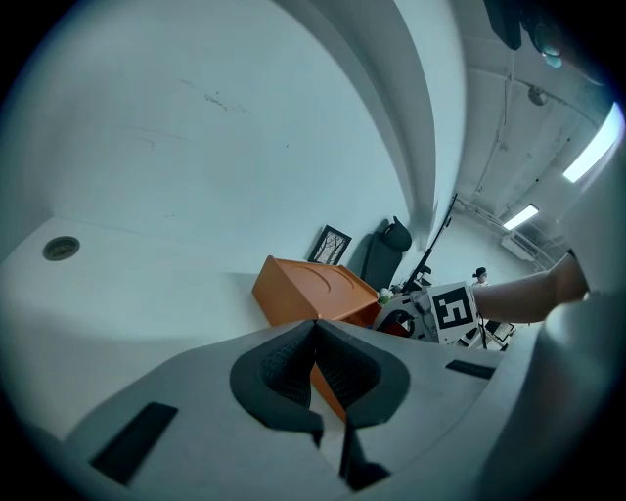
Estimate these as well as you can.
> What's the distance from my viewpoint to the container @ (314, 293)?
Around 23.4cm
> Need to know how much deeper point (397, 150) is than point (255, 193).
Around 28.0cm
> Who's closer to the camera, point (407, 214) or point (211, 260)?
Point (211, 260)
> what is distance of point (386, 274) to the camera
Around 101.2cm
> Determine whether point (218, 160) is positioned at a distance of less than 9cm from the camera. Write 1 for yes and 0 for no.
0
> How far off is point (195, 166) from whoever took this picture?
Around 20.4cm
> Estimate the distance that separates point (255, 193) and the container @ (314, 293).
Around 25.6cm
